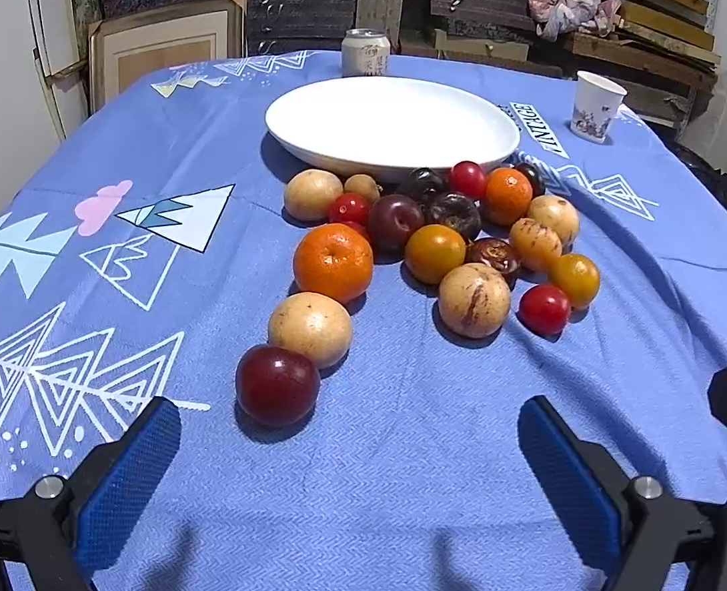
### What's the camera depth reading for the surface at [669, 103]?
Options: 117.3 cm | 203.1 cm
117.3 cm

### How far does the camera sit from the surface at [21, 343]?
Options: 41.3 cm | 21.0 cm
21.0 cm

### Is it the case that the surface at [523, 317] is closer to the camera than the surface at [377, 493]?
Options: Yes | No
No

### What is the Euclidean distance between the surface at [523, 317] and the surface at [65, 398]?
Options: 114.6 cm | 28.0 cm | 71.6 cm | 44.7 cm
28.0 cm

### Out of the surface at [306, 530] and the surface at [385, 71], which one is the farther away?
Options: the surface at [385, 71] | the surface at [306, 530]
the surface at [385, 71]

